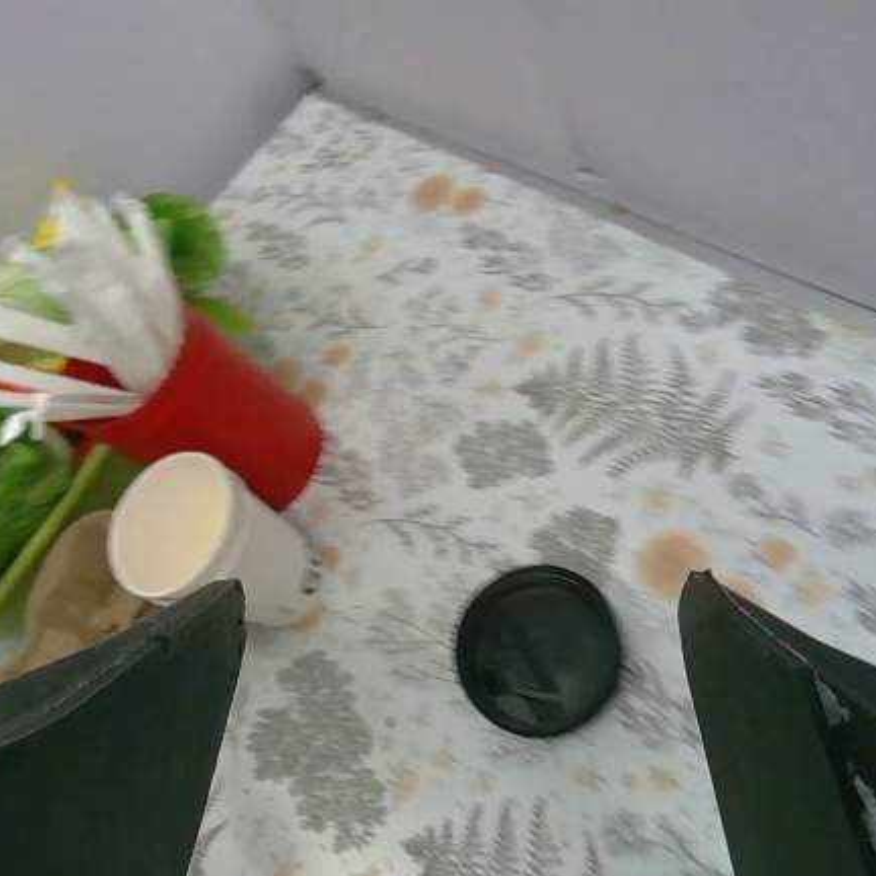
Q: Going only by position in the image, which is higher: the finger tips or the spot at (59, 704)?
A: the finger tips
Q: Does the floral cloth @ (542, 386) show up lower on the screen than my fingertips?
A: no
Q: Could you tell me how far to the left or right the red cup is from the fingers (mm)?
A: left by 160 millimetres
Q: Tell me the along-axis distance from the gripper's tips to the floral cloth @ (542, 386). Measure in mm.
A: 327 millimetres
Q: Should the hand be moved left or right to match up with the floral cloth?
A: right
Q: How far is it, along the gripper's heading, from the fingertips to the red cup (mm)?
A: 287 millimetres
